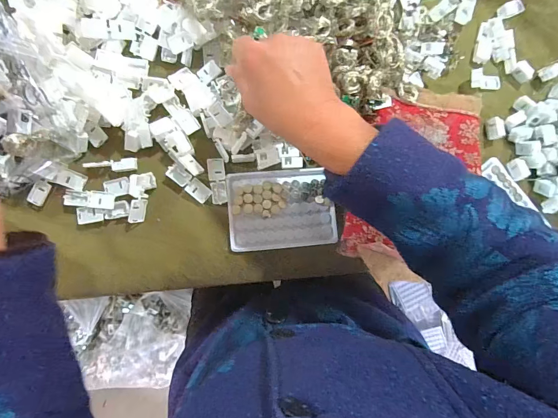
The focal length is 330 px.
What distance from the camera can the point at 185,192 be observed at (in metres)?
0.391

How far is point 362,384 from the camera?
238mm

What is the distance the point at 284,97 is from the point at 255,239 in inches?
6.95

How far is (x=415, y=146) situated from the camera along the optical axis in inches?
10.41

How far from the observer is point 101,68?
37.8 centimetres

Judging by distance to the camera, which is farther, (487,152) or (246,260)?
(487,152)

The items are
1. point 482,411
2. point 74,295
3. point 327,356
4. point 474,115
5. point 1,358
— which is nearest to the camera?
point 482,411

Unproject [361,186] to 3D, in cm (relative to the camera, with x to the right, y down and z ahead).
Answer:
(6.8, -1.8, 27.1)

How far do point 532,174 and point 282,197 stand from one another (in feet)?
1.105

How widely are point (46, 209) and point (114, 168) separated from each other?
0.088 m

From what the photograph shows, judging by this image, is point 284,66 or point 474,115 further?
point 474,115

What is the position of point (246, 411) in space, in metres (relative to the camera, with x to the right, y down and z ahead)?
(-0.024, 0.146, 0.238)

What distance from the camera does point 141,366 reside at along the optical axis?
83.3cm

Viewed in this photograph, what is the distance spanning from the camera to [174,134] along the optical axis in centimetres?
37.7

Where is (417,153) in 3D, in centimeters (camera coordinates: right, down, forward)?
(11.0, -4.4, 26.1)

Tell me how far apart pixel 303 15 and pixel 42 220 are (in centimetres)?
37.4

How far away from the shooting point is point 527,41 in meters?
0.467

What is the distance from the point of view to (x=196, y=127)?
1.287 ft

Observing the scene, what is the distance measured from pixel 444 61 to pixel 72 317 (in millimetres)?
855

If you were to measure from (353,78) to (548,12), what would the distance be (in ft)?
1.134

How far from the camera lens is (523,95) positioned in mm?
451

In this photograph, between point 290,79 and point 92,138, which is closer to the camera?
point 290,79

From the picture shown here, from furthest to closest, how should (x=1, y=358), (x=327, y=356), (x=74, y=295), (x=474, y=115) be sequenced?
(x=474, y=115)
(x=74, y=295)
(x=327, y=356)
(x=1, y=358)
